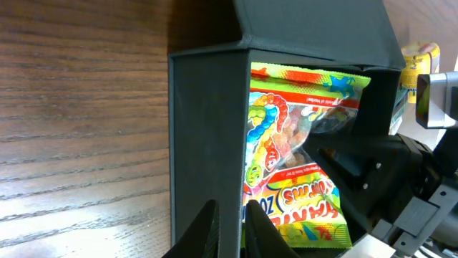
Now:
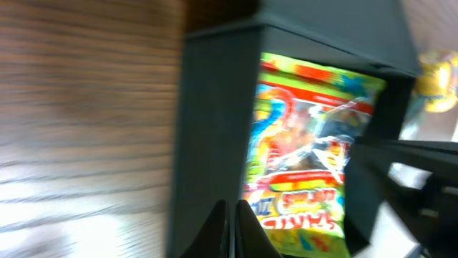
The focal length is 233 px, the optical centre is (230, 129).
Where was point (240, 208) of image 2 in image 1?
on the gripper
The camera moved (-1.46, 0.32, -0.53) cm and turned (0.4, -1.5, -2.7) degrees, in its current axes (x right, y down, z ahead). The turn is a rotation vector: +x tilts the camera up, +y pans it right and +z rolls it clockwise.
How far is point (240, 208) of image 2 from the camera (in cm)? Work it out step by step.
Same point in image 1: it moves with the camera, so can't triangulate
Depth ≈ 8.3 cm
